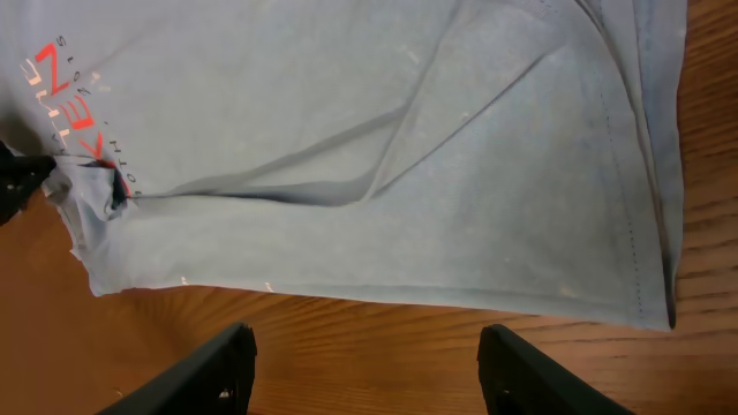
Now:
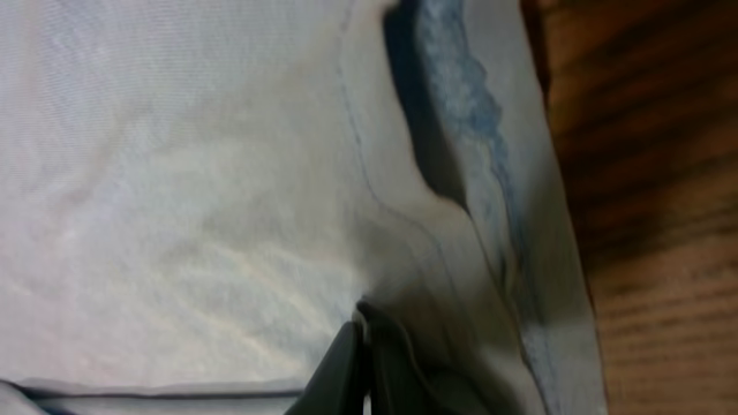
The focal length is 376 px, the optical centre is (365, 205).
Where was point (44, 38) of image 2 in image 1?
out of view
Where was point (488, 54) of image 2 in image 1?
out of view
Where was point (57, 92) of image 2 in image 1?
out of view
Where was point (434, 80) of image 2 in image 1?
out of view
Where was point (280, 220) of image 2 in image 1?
out of view
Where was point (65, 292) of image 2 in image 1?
[245, 70]
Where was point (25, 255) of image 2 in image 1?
[222, 38]
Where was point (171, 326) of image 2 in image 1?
[336, 75]
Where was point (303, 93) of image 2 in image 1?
out of view
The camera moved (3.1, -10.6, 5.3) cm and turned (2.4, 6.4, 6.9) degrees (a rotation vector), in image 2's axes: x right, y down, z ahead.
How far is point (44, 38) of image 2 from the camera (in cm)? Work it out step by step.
In image 1: out of view, so can't triangulate
Depth ≈ 10.3 cm
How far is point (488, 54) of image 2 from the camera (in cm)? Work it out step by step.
In image 1: out of view, so can't triangulate
Depth ≈ 6.1 cm
